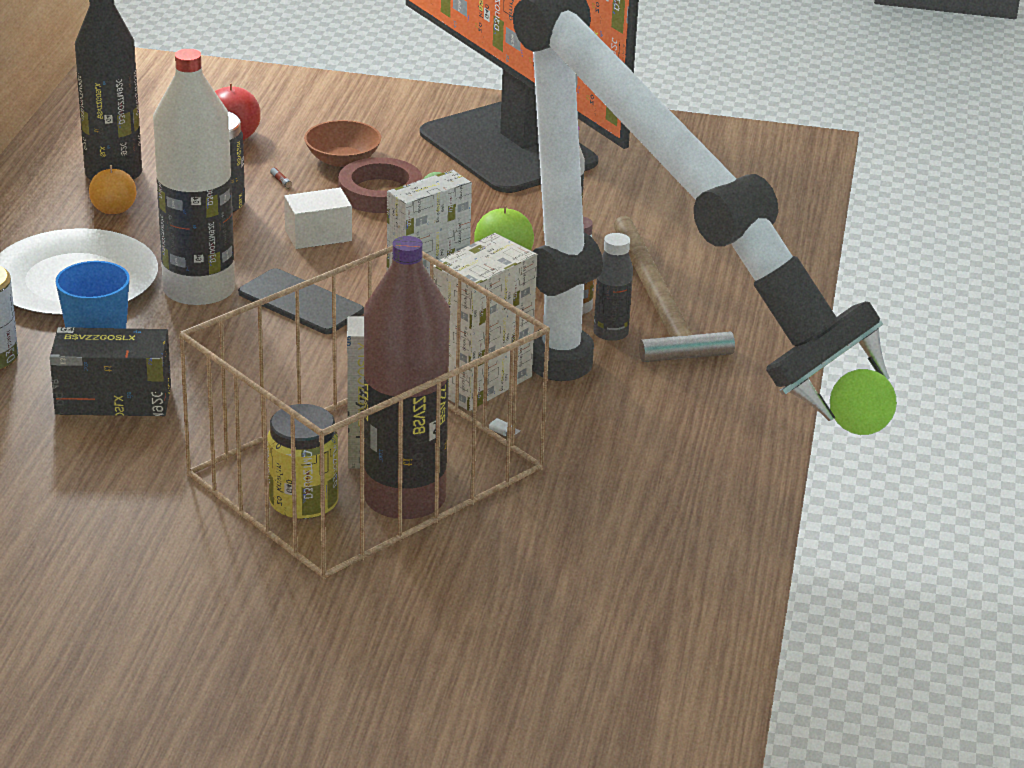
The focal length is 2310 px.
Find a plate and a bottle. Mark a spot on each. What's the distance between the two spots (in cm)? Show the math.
Plate: at (66, 249), depth ≈ 287.7 cm
Bottle: at (614, 289), depth ≈ 271.5 cm
Offset across the image ≈ 67.9 cm
Depth offset = 287.7 - 271.5 = 16.2 cm
Straight-line distance = √(offset across the image² + depth offset²) = √(67.9² + 16.2²) = 69.8 cm
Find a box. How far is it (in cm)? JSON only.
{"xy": [508, 283], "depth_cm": 257.3}
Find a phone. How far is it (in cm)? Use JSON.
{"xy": [309, 301], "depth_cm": 279.0}
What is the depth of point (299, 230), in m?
2.896
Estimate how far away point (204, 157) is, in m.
2.685
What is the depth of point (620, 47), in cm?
286.0
